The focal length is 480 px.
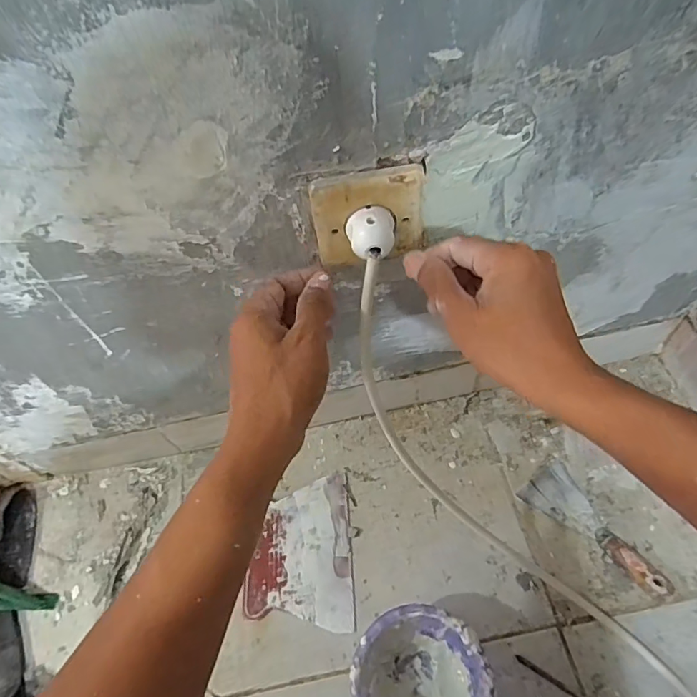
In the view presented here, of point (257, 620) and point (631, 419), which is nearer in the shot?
point (631, 419)

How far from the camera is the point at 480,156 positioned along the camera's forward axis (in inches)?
13.35

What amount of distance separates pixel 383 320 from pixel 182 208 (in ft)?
0.713

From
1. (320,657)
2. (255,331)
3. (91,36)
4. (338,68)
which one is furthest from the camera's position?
(320,657)

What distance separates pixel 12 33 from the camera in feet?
0.761

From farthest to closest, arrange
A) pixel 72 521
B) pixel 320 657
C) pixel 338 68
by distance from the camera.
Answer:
pixel 72 521 > pixel 320 657 > pixel 338 68

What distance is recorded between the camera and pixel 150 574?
0.247 metres

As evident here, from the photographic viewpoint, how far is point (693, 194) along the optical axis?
1.326 ft

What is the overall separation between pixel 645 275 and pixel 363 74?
381 millimetres

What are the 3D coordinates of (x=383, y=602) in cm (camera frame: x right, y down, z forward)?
(3.9, 28.1, 53.5)

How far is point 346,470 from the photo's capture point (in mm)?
625

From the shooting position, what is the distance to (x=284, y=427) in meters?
0.294

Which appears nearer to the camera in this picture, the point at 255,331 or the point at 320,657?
the point at 255,331

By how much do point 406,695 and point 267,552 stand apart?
0.674 ft

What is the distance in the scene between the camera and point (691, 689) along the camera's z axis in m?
0.473

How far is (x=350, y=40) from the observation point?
26.1 cm

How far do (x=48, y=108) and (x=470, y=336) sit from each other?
270 millimetres

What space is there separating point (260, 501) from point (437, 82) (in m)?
0.271

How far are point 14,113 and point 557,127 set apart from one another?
0.329m

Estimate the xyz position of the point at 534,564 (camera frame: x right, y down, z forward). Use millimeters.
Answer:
(210, 243, 545)

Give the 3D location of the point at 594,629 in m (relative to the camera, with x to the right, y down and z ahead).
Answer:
(0.257, 0.293, 0.506)

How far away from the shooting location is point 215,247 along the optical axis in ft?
1.203
